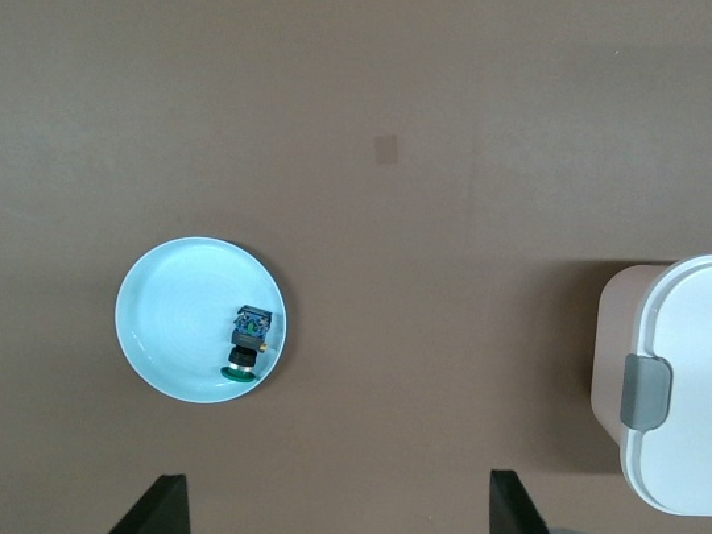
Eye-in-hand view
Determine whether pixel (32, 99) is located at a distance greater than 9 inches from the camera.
yes
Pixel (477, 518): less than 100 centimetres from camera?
yes
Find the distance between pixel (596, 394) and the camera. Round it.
54 centimetres
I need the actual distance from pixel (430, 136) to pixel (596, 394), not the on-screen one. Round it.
33 centimetres
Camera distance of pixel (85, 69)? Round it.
55 centimetres
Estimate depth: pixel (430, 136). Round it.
55 centimetres
